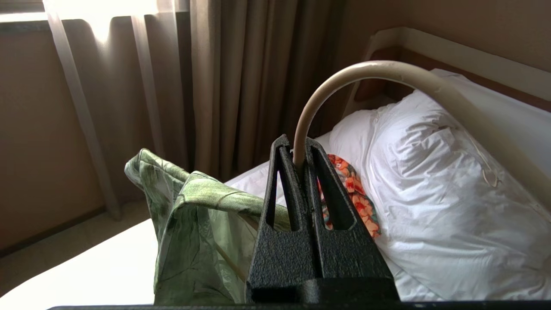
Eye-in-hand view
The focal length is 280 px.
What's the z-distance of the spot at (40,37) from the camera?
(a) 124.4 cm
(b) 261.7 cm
(a)
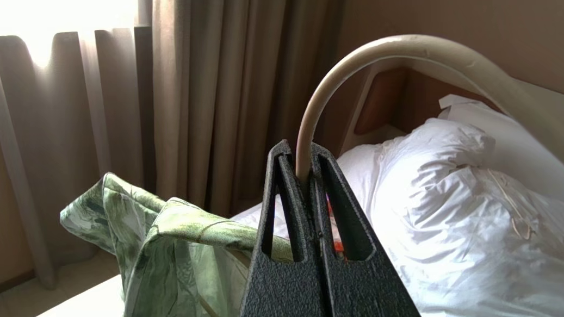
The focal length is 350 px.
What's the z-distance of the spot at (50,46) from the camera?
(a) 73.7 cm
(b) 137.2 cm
(b)
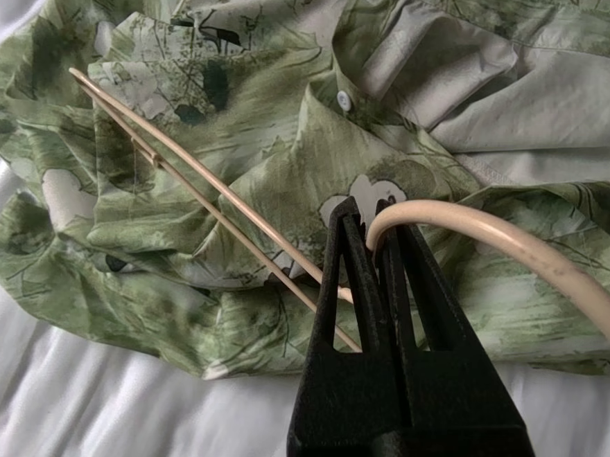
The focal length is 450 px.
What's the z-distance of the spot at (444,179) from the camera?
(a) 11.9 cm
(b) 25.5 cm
(b)
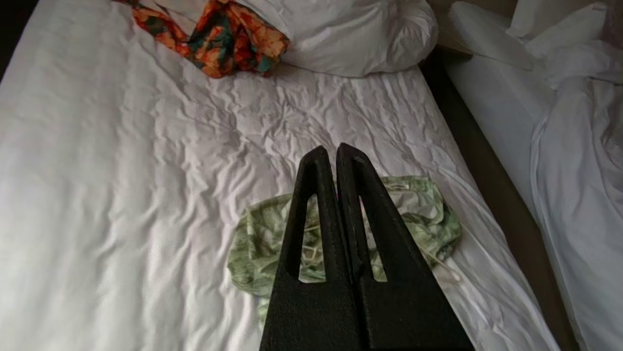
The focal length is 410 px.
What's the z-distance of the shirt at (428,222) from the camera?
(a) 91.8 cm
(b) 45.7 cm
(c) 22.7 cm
(a)
